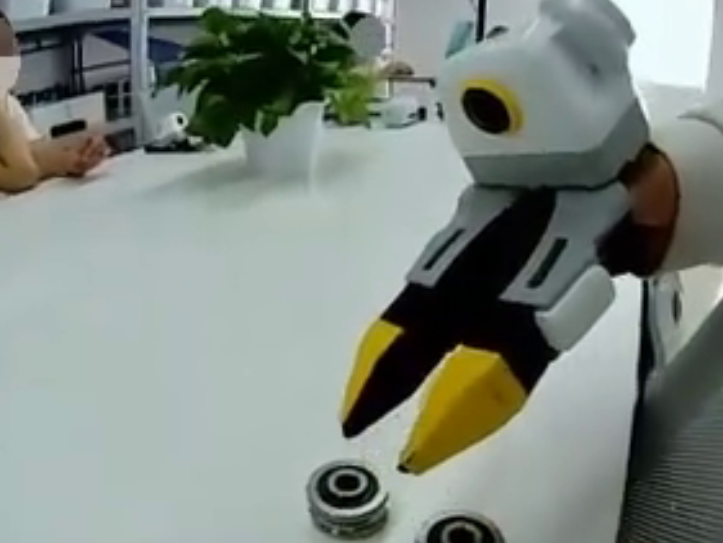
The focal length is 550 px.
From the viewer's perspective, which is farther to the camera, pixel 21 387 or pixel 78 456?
pixel 21 387

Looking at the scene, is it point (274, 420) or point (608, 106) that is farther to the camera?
point (274, 420)

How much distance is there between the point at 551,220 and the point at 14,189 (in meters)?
1.188

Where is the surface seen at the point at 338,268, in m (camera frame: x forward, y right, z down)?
(0.559, -0.024, -0.003)

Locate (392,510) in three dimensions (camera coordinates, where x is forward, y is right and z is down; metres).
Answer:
(0.265, 0.013, 0.124)

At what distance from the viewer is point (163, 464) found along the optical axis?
0.983 feet

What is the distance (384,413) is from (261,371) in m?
0.195

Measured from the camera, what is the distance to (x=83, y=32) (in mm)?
2431

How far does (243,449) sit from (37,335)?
0.279 metres

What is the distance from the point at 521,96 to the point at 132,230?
2.106ft

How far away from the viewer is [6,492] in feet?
0.886

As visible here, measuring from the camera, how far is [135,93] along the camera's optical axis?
240.5 cm

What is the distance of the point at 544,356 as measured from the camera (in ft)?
0.601

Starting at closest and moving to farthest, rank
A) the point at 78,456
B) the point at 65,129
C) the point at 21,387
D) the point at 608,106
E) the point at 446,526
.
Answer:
the point at 608,106
the point at 446,526
the point at 78,456
the point at 21,387
the point at 65,129

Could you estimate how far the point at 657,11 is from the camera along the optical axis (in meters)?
4.500

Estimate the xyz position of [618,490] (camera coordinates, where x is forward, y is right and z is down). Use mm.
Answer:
(262, 142, 122)

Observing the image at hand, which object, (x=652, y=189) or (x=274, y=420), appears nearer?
(x=652, y=189)

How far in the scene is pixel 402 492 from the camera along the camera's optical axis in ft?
0.904

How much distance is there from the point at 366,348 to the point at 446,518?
94 mm

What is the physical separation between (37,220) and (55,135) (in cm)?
185.9

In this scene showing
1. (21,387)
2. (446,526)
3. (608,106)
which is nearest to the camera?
(608,106)

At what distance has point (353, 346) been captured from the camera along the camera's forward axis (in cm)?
41.9

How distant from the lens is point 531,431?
1.037ft
